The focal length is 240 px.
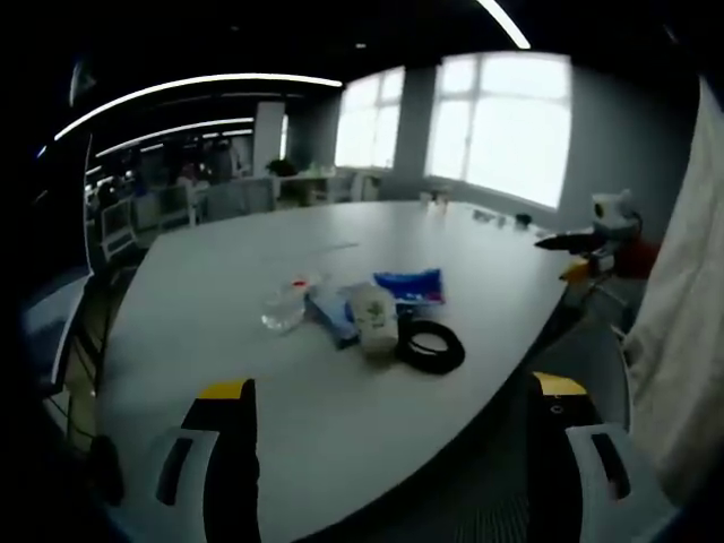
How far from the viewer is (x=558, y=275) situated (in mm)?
722

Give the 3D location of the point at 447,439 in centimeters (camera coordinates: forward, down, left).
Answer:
(22.5, 18.4, -7.2)

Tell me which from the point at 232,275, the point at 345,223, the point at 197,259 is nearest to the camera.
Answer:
the point at 232,275

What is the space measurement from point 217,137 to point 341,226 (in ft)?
7.98

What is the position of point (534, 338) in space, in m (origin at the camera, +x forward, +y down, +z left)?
(0.398, 0.118, -0.296)

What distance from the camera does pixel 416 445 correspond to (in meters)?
0.22

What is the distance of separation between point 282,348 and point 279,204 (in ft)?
15.78

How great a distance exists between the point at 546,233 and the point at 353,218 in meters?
1.36

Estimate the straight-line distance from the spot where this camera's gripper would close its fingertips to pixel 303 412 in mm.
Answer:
182

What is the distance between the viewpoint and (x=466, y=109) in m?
2.18

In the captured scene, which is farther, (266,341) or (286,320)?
(286,320)

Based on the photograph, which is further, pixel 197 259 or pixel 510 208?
pixel 510 208

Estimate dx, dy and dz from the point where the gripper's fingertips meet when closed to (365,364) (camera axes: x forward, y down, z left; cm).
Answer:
(20.0, 7.1, 2.4)

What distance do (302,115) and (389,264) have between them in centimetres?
614.4

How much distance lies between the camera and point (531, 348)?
37.1 centimetres

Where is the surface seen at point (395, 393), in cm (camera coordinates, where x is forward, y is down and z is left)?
(28.4, 14.6, -1.4)

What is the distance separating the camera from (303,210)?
1.11m

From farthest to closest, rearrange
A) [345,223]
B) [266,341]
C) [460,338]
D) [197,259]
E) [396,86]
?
[396,86], [345,223], [197,259], [460,338], [266,341]

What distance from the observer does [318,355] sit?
32.8 centimetres

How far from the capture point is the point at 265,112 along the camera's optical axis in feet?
13.14

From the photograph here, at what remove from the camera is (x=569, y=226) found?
1735mm

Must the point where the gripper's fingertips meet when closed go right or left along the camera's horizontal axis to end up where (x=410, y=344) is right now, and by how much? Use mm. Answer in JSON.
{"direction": "right", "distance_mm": 42}

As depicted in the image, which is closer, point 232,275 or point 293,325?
point 293,325

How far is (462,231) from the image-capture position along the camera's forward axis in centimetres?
104.1

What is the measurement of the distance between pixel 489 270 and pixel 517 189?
1969 mm

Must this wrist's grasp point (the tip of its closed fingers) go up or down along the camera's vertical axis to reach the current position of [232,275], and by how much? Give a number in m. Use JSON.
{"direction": "up", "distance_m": 0.059}

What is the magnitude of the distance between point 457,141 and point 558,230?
1.53 meters
